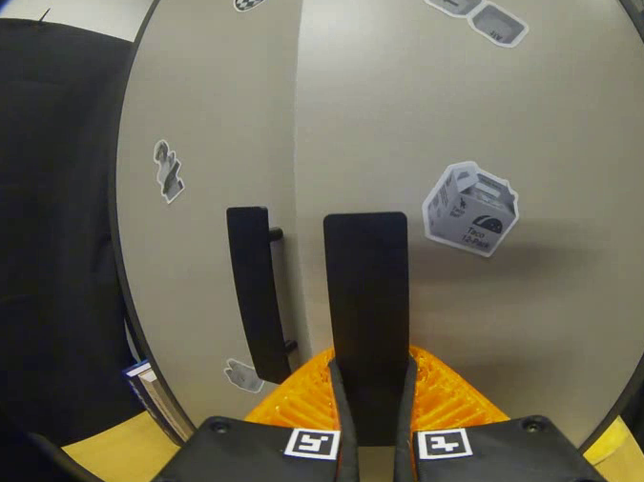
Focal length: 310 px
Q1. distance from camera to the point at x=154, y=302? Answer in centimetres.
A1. 30 cm

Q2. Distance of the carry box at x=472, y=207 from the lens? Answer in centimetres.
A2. 14 cm

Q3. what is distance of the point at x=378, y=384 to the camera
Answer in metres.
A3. 0.12 m

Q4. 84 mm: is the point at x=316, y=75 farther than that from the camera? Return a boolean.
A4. True

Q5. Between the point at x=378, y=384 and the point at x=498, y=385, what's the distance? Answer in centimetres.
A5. 9 cm

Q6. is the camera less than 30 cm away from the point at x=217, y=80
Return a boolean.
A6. True

